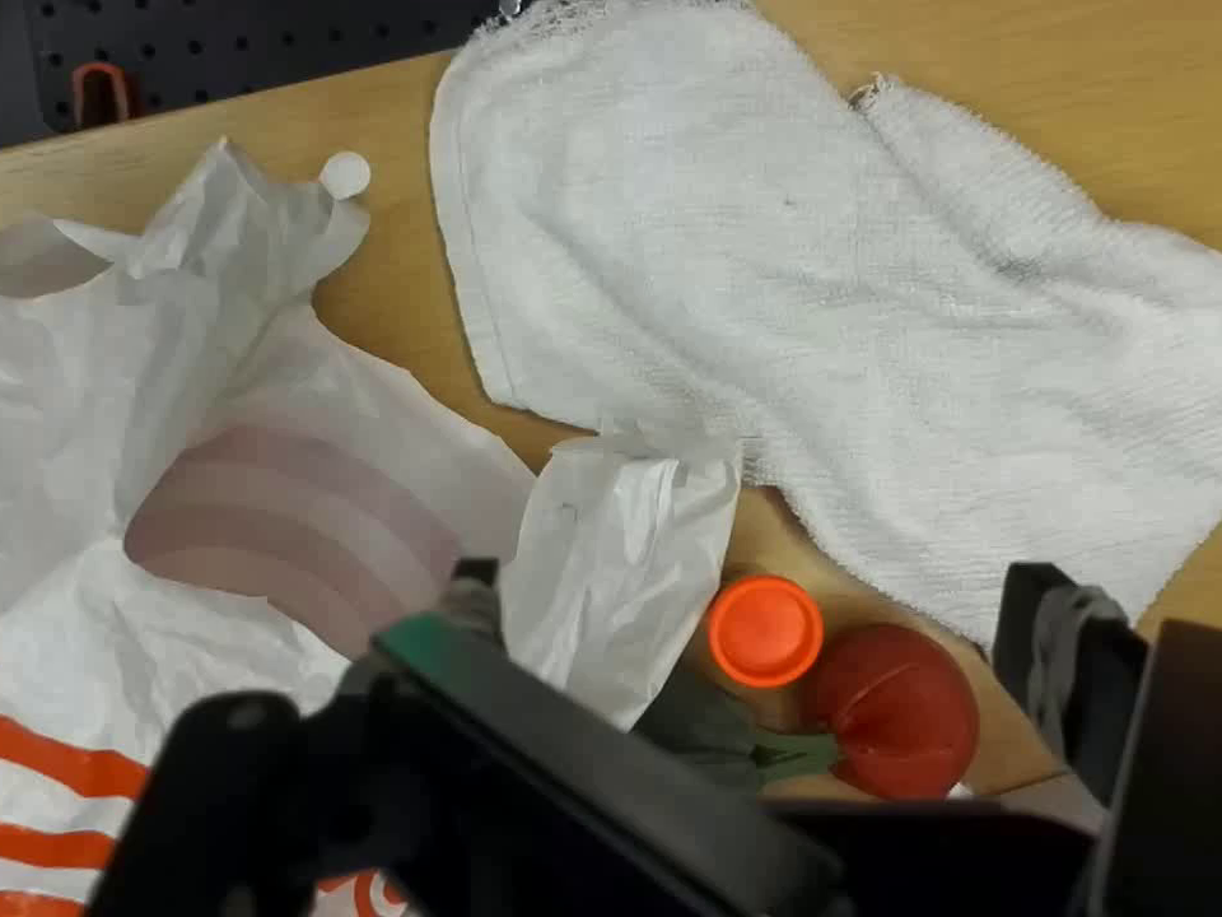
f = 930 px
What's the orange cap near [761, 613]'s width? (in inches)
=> approximately 2.0 in
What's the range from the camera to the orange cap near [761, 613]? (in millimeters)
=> approximately 436 mm
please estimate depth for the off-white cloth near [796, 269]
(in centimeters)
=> approximately 44.7 cm
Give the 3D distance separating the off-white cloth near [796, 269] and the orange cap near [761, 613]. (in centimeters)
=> approximately 16.4 cm
